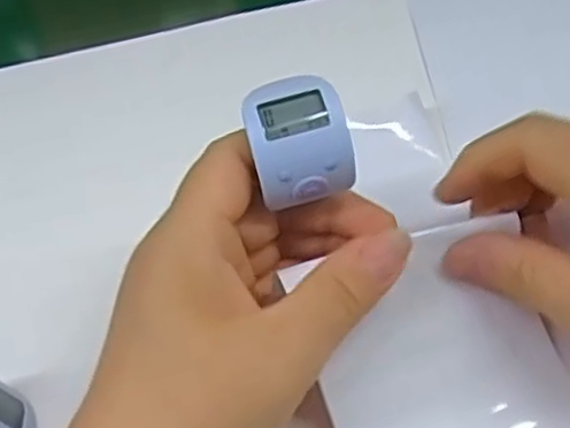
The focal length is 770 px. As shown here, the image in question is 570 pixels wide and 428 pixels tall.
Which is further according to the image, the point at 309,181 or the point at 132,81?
the point at 132,81

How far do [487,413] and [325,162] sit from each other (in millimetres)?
105

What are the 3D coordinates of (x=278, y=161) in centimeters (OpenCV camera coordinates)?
(-0.2, -1.6, 23.8)

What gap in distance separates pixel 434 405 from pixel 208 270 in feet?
0.317

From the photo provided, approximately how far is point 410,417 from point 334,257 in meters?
0.068

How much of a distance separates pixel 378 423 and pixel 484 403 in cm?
3.8

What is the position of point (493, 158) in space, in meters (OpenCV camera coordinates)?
(0.067, -0.018, 0.244)

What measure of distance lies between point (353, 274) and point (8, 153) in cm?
23.8

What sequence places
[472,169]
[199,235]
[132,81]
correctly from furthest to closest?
[132,81]
[472,169]
[199,235]

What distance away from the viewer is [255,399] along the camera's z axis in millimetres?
211

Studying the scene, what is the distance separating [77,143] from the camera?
411 mm

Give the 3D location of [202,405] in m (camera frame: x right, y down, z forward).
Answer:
(-0.022, 0.051, 0.204)

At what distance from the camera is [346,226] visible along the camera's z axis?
26.4 centimetres

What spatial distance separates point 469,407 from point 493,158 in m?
0.087

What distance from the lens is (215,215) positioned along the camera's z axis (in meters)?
0.233

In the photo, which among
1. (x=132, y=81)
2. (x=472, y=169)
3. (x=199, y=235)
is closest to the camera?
(x=199, y=235)

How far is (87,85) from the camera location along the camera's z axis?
0.412 meters

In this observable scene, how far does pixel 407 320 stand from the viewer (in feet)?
0.871

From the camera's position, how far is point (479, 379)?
0.265m

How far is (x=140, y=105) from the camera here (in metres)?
0.420

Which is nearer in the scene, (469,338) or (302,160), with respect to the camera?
(302,160)

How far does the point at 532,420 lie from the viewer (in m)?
0.262

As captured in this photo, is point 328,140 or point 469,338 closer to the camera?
point 328,140
